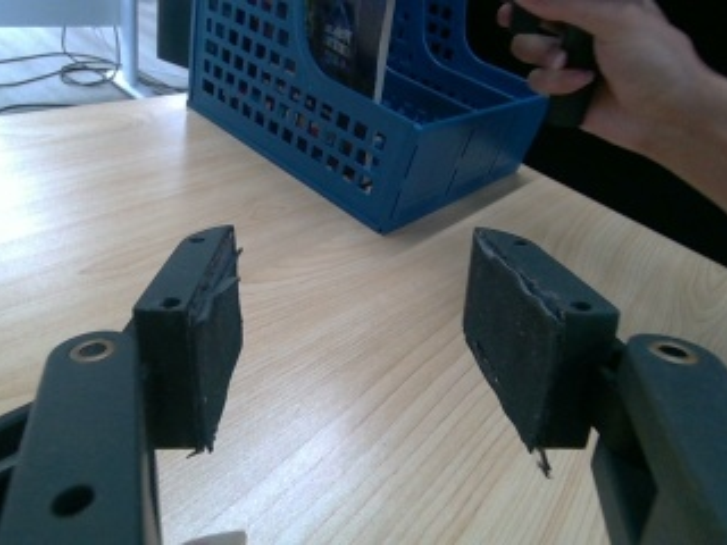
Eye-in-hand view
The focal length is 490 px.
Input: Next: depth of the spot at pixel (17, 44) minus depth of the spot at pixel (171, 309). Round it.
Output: 182 cm
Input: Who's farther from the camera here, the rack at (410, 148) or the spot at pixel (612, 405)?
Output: The rack at (410, 148)
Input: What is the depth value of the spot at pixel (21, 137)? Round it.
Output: 36 cm
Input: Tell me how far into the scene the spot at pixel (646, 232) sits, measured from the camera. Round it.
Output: 51 cm
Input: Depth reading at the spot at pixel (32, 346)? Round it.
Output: 22 cm
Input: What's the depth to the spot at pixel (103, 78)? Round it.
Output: 186 cm
